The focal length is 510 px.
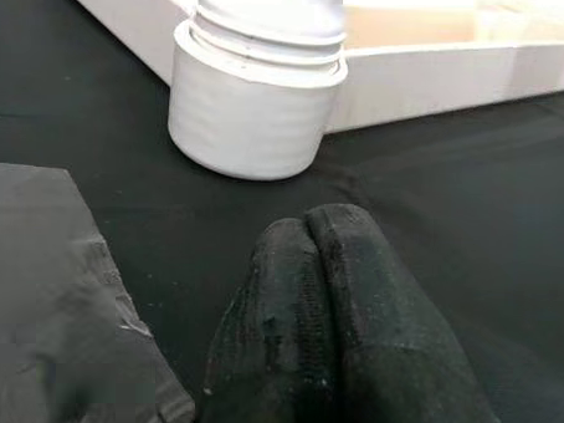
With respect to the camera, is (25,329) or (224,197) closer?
(25,329)

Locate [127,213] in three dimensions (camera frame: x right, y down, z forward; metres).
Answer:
(-0.040, 0.000, 0.130)

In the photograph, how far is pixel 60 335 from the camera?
0.087 metres

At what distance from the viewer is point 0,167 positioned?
127 millimetres

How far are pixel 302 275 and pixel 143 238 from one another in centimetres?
6.4

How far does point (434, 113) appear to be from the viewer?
246 millimetres

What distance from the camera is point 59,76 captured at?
182mm

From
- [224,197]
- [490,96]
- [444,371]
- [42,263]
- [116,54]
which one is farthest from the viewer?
[490,96]

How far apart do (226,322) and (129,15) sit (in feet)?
0.542

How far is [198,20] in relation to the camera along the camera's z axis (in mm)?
153

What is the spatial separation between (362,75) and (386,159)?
4.4cm

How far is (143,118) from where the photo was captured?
0.539 feet

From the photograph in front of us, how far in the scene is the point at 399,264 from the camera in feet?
0.243

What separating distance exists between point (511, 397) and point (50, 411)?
0.325 feet

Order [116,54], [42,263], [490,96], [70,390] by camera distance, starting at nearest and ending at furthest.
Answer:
[70,390] < [42,263] < [116,54] < [490,96]

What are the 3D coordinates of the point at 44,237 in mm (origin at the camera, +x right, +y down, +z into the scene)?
(-51, 5, 108)

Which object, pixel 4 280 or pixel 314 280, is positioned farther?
pixel 4 280

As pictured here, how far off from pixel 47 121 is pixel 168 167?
0.045 metres

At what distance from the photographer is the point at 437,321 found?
65 mm

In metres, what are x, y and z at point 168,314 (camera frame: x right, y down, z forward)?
(-0.022, 0.020, 0.099)

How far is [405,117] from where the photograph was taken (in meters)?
0.239

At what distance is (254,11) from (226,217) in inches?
2.36
